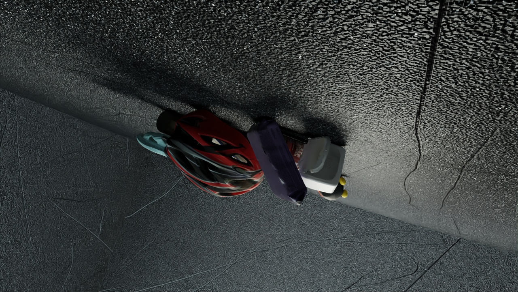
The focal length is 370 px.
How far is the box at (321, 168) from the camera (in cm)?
83.5
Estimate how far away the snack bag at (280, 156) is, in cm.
85.0
